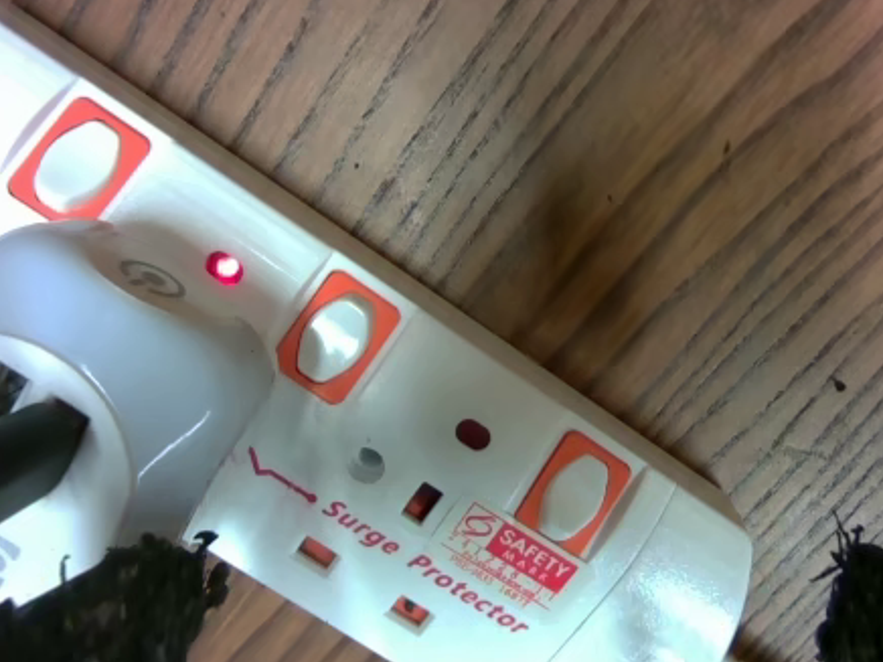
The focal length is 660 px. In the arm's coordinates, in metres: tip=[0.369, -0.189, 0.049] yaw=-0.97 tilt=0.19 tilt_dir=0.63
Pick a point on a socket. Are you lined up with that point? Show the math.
Socket: pixel (489, 507)
Going straight down, the gripper lands at: (521, 480)
Error right in the image ≈ -0.006 m
Error up in the image ≈ -0.005 m
Image right, in the arm's axes = (cos(yaw), sin(yaw)) = (cos(-0.97), sin(-0.97)) = (0.565, -0.825)
Image up, in the arm's axes = (-sin(yaw), cos(yaw)) = (0.825, 0.565)
Move = error right × image right + error up × image up = -0.006 × (0.565, -0.825) + (-0.005) × (0.825, 0.565) = (-0.008, 0.002) m
Goal = tip + move = (0.369, -0.189) + (-0.008, 0.002) = (0.361, -0.187) m
Length of the move = √((-0.008)² + 0.002²) = 0.008 m
Lined up (within 0.02 m)? 0.008 < 0.02, so yes
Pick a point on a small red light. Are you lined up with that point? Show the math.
Small red light: pixel (227, 272)
Going straight down, the gripper lands at: (521, 480)
Error right in the image ≈ -0.054 m
Error up in the image ≈ 0.040 m
Image right, in the arm's axes = (cos(yaw), sin(yaw)) = (cos(-0.97), sin(-0.97)) = (0.565, -0.825)
Image up, in the arm's axes = (-sin(yaw), cos(yaw)) = (0.825, 0.565)
Move = error right × image right + error up × image up = -0.054 × (0.565, -0.825) + 0.040 × (0.825, 0.565) = (0.002, 0.067) m
Goal = tip + move = (0.369, -0.189) + (0.002, 0.067) = (0.371, -0.122) m
Length of the move = √(0.002² + 0.067²) = 0.067 m
Lined up (within 0.02 m)? 0.067 ≥ 0.02, so no
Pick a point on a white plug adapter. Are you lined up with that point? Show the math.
White plug adapter: pixel (84, 405)
Going straight down, the gripper lands at: (521, 480)
Error right in the image ≈ -0.061 m
Error up in the image ≈ 0.026 m
Image right, in the arm's axes = (cos(yaw), sin(yaw)) = (cos(-0.97), sin(-0.97)) = (0.565, -0.825)
Image up, in the arm's axes = (-sin(yaw), cos(yaw)) = (0.825, 0.565)
Move = error right × image right + error up × image up = -0.061 × (0.565, -0.825) + 0.026 × (0.825, 0.565) = (-0.013, 0.065) m
Goal = tip + move = (0.369, -0.189) + (-0.013, 0.065) = (0.356, -0.124) m
Length of the move = √((-0.013)² + 0.065²) = 0.066 m
Lined up (within 0.02 m)? 0.066 ≥ 0.02, so no
